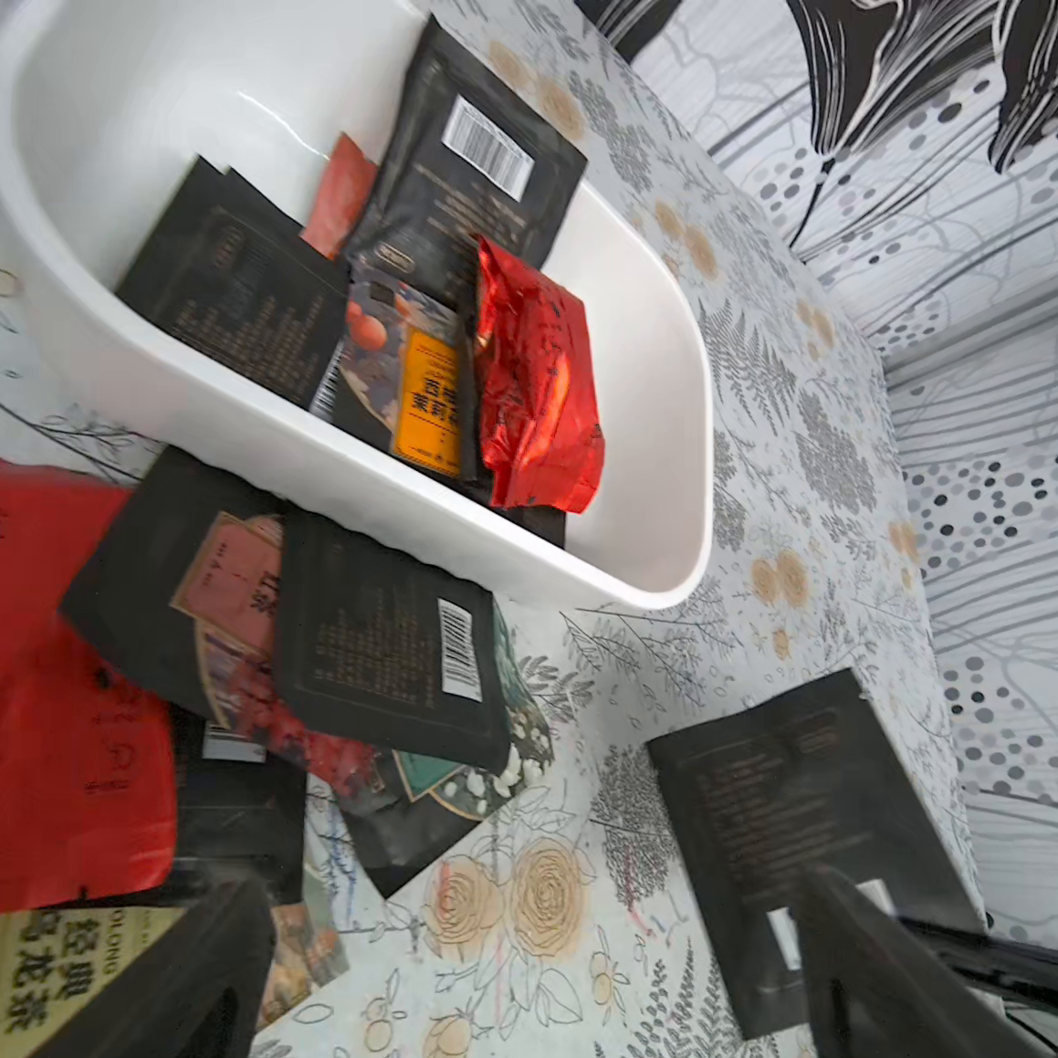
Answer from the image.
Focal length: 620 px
Prompt: Which of the two, the red tea bag @ (347, 180) or the white plastic rectangular storage box @ (121, 89), is further from the camera?
Response: red tea bag

Prompt: Let's figure out how wide the shiny red sachet @ (541, 443) is. Use inches.
Response: 1.6

